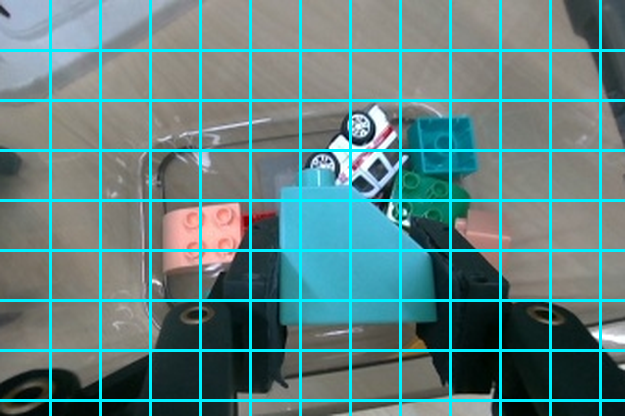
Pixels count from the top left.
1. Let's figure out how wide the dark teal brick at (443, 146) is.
36 millimeters
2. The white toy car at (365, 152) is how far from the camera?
203 millimeters
